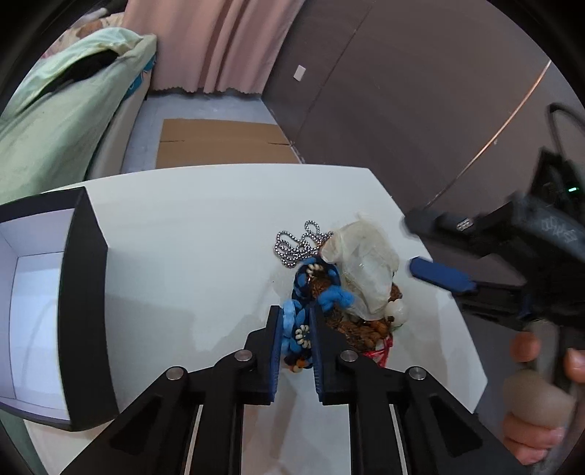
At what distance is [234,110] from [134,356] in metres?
1.441

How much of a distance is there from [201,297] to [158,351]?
45 millimetres

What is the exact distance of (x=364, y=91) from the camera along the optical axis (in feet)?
2.124

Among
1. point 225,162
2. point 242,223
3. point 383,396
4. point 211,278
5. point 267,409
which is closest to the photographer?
point 383,396

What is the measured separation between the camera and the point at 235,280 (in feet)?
0.490

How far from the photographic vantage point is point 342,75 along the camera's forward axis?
0.711 metres

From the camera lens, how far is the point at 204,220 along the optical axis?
16.4 centimetres

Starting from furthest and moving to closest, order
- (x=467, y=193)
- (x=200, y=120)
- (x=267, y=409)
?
(x=200, y=120), (x=467, y=193), (x=267, y=409)

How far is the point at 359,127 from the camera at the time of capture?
0.711 meters

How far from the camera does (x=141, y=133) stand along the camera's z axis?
2.538 ft

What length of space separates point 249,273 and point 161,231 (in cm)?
7.3

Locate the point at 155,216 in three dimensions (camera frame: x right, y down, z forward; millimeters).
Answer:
(-107, -29, 148)

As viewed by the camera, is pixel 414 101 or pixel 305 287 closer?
pixel 305 287

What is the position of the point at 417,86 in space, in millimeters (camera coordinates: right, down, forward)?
(380, -516, 470)

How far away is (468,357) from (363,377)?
0.783 feet

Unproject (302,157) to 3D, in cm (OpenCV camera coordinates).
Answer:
(4.1, -47.9, 104.1)

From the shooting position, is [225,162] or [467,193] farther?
[225,162]

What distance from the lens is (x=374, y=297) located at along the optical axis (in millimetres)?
140

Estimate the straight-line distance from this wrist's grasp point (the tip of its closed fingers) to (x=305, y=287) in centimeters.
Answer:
1.7

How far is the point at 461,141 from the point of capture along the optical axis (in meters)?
0.416

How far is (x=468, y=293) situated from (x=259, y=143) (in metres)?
1.104

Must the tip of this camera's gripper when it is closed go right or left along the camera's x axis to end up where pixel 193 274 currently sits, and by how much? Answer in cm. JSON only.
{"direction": "left", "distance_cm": 6.7}

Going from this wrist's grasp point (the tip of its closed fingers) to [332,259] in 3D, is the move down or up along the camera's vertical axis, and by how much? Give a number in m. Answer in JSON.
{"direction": "up", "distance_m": 0.031}

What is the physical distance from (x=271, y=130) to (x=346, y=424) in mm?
1308

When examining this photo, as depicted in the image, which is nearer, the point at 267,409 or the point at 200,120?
the point at 267,409

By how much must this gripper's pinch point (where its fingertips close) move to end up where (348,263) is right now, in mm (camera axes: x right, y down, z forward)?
(35, -29, 11)

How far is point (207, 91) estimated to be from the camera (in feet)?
3.579
